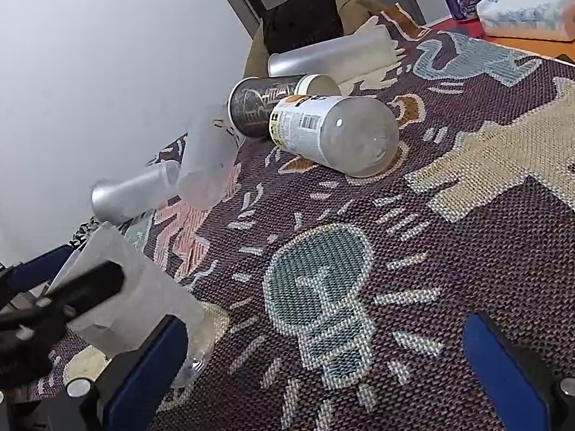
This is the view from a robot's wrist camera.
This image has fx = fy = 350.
The white label at pixel 296,118 lies at roughly 294 millimeters from the camera.
To grasp the white bottle at pixel 347,134, the gripper must open about 57 millimeters.
In the depth comparison of the tissue pack at pixel 529,3 and the white bottle at pixel 347,134, the closer one is the white bottle.
